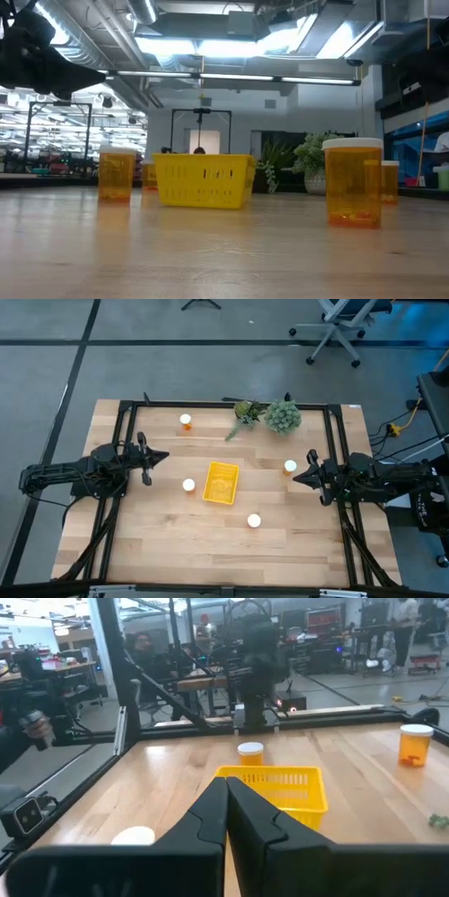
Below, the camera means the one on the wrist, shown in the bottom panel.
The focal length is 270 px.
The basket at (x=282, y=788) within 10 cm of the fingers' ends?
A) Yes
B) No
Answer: B)
